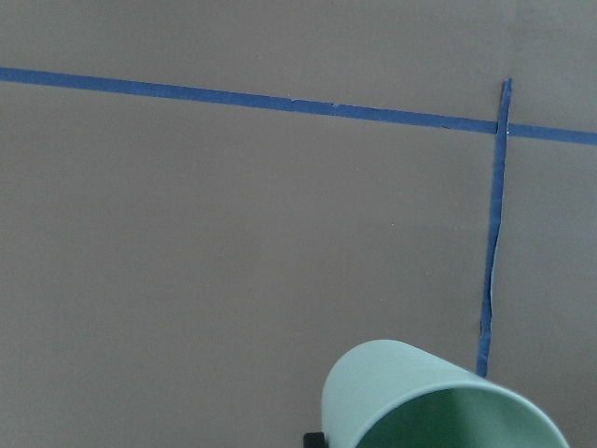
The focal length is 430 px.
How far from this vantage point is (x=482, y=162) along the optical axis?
338 mm

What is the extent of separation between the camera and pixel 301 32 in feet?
1.068

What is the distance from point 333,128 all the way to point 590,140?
0.209 m

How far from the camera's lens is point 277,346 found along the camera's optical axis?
0.324m

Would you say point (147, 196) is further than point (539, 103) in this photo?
No

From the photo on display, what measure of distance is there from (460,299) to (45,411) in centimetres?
31.9

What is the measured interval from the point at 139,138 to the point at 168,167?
3.0 cm

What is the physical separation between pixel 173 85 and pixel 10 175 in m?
0.134

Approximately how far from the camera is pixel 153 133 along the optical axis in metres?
0.318

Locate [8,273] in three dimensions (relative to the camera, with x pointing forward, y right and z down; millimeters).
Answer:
(311, -209, 34)

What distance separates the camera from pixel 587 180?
34.6cm

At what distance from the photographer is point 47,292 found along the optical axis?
1.025 feet

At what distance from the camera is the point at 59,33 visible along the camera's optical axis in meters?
0.314

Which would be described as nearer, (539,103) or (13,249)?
(13,249)

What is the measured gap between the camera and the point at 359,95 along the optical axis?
0.329m

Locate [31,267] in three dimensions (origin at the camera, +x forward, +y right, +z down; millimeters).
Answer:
(312, -193, 30)

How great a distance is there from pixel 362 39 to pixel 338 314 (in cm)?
20.9

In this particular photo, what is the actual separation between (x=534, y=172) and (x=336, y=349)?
0.685ft

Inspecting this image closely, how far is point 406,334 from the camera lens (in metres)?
0.332

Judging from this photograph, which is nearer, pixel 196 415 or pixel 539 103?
pixel 196 415

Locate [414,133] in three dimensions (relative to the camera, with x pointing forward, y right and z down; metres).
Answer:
(0.333, 0.089, -0.071)
